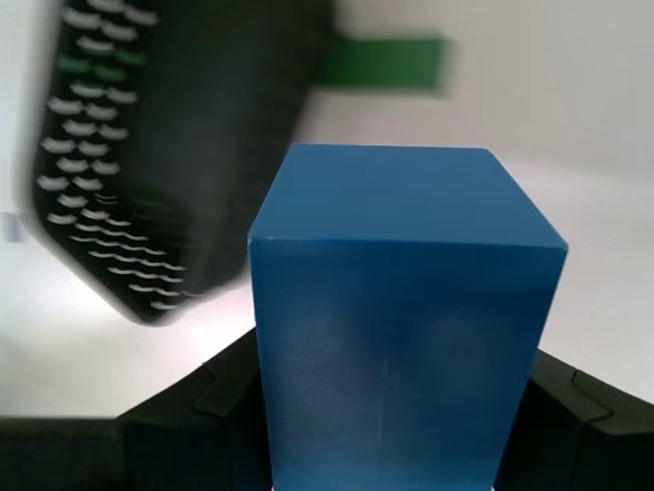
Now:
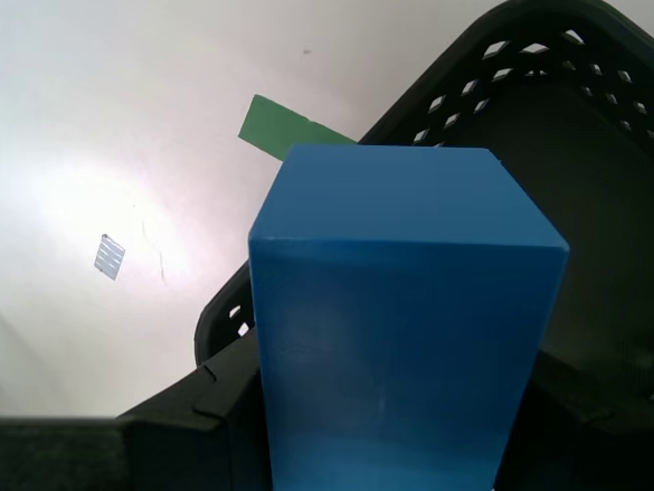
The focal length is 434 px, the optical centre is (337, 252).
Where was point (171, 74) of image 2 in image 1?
[20, 69]
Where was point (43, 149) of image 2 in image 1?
out of view
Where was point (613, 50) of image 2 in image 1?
out of view
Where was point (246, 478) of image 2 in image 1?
on the gripper
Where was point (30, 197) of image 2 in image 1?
out of view
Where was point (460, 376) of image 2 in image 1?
on the gripper
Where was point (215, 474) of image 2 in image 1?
on the gripper
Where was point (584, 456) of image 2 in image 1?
on the gripper
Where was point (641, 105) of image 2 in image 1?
out of view
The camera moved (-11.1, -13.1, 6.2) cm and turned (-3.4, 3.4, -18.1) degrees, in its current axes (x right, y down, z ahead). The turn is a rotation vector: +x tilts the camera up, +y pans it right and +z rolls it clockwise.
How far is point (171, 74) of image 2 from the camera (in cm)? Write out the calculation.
Match in image 1: (20, 69)
Lens distortion: small
Without the rotation = (20, 69) rotated by (3.4, -3.4, 18.1) degrees = (51, -73)
Disparity in y = -73 - 74 = -147 px
Pixels from centre = -73 - 252 = -325 px
Depth = (focal length * move down - pixels from centre * move ahead) / disparity = (434 * (-13.1) - (-325) * 6.2) / (-147) = (-5685.4 - (-2015)) / (-147) = -3670.4 / (-147) = 25.0 cm
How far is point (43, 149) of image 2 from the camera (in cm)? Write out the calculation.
Match in image 1: out of view, so can't triangulate
Depth by eye ≈ 30.1 cm
